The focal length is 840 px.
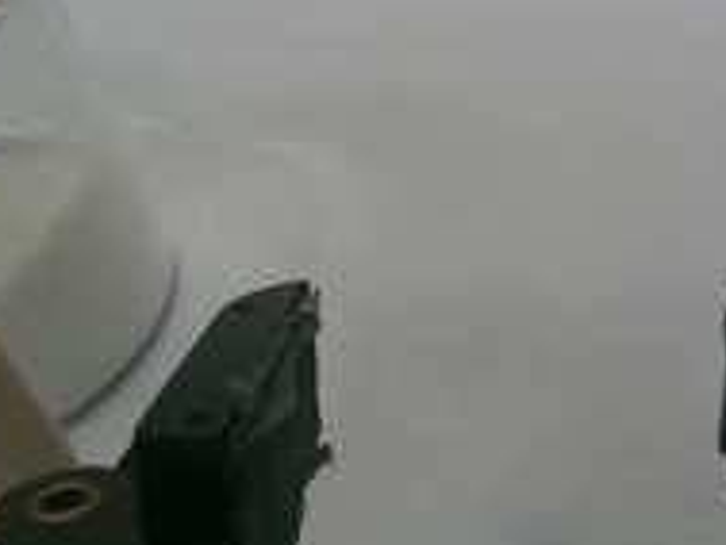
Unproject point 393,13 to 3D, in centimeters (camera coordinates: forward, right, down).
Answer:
(26.3, 1.0, -8.1)

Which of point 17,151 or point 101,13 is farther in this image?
point 101,13

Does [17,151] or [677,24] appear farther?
[677,24]

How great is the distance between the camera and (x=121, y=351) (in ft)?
0.56

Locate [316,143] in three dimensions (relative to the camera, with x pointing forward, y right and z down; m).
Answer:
(0.219, -0.011, -0.033)

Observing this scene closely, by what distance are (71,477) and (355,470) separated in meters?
0.08

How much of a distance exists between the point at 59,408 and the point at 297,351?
0.293 feet

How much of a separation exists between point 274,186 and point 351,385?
0.07 meters

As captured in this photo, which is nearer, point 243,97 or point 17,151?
point 17,151

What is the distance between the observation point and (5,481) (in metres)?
0.12

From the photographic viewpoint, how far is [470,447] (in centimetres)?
14.6

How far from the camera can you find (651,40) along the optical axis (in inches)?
9.04

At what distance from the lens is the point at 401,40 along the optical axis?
25.1 centimetres

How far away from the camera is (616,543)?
0.421 feet

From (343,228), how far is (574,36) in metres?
0.10

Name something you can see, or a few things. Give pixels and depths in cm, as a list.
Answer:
- jar (24,201): 14.2 cm

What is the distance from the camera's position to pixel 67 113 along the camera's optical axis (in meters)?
0.15

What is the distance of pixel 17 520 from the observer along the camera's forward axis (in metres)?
0.07
